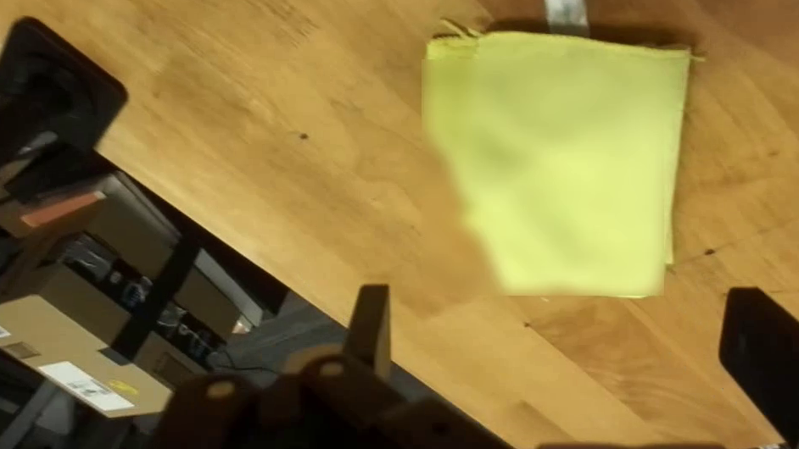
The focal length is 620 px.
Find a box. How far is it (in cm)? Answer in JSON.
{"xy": [59, 302], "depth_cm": 95.0}
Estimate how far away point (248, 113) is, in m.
0.404
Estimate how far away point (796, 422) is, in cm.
12.9
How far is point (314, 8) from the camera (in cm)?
34.0
